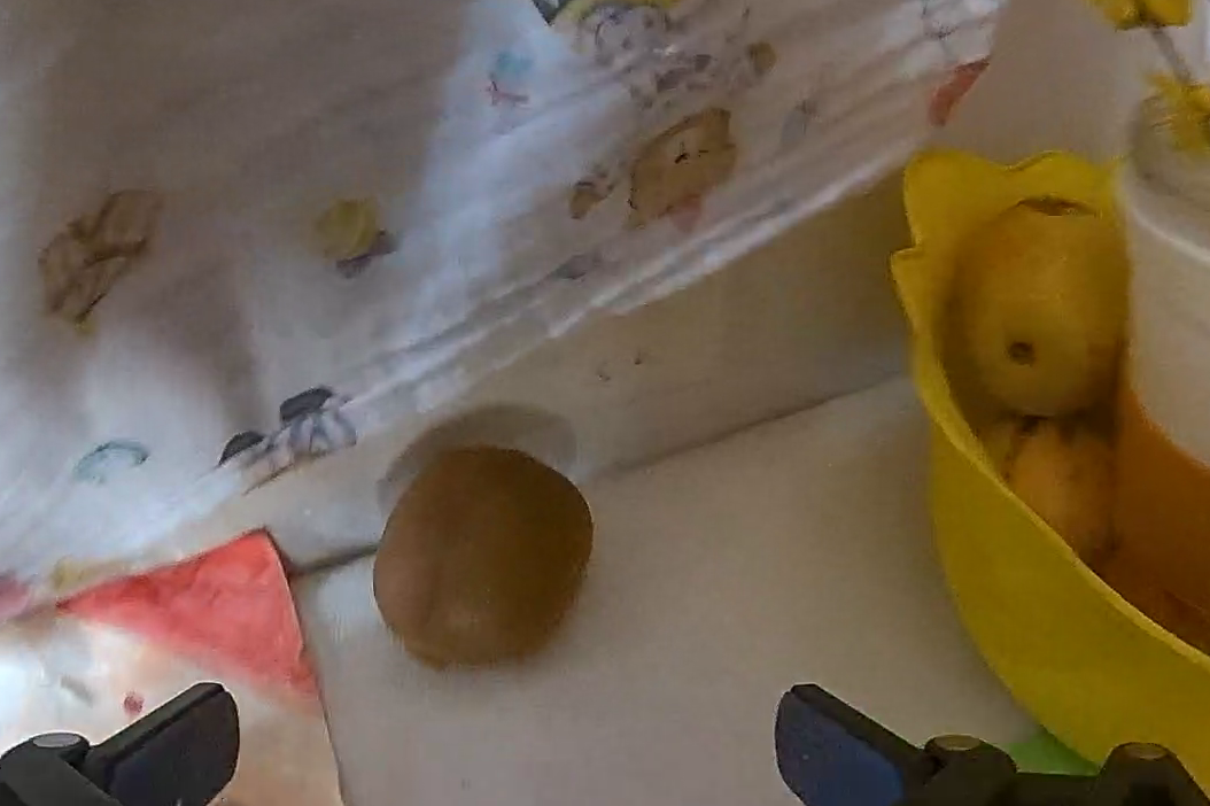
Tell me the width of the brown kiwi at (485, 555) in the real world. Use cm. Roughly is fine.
6 centimetres
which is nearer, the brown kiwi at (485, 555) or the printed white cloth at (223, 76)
the printed white cloth
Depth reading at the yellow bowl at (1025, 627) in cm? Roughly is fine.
17 centimetres
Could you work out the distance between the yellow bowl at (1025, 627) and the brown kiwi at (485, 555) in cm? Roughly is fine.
13 centimetres
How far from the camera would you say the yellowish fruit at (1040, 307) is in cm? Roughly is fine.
18 centimetres
